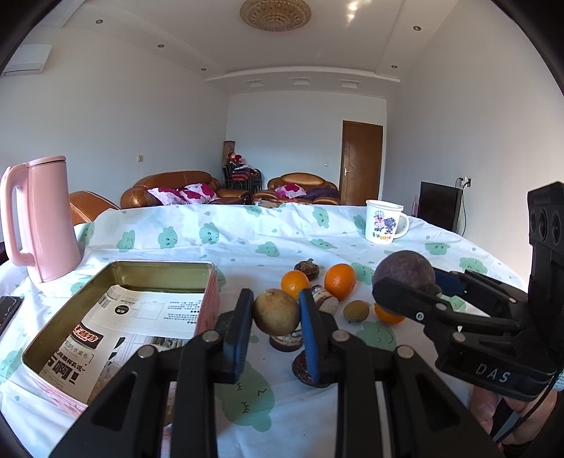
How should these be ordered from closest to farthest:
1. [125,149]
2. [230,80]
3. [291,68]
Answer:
[125,149]
[291,68]
[230,80]

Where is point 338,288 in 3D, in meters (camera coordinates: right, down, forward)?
(0.076, 0.057, 0.249)

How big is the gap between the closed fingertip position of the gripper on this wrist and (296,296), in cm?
12.4

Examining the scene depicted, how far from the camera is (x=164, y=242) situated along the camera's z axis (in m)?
0.41

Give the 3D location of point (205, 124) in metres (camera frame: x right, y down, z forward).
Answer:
(-1.397, -2.300, 3.660)

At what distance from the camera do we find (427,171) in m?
2.14

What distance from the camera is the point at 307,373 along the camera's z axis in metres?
0.14

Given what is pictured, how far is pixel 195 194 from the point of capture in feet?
9.16

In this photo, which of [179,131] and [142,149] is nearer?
[142,149]

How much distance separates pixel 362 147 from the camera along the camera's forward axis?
3950 millimetres

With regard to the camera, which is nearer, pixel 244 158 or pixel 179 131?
pixel 179 131

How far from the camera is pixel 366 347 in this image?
6.9 cm

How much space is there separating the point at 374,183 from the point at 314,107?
80.48 inches

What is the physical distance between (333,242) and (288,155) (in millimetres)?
4263

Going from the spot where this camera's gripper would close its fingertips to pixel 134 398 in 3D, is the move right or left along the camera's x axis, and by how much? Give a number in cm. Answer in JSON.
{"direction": "left", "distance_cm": 4.3}

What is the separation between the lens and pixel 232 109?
429.3 centimetres

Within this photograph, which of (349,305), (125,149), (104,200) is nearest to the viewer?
(349,305)

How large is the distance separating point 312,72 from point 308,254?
404.3cm

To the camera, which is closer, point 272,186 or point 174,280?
point 174,280

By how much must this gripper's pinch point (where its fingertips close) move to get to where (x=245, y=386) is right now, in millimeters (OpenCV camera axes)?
(-23, 78, 9)

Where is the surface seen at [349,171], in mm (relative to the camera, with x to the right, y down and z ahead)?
(1547, -1468, 4166)

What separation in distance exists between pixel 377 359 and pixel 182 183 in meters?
3.34

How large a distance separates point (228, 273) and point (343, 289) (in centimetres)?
16.5

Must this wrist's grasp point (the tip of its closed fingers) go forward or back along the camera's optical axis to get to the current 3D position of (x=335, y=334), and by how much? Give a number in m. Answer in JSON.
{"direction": "back", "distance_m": 0.052}

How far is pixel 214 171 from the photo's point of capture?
13.983ft

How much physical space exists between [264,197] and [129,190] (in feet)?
7.25

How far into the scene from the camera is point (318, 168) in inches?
168.14
